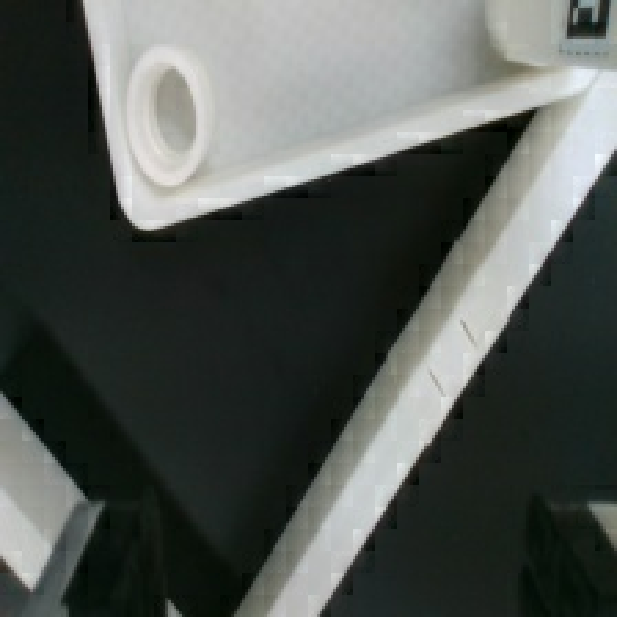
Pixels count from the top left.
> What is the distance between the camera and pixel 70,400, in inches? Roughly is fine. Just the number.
9
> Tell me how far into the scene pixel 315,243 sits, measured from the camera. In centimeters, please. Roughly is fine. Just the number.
23
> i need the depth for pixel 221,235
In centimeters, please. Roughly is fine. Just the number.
23
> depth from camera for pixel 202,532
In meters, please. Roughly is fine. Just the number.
0.26
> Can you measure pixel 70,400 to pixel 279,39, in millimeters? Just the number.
158
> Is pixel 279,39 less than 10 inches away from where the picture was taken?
Yes
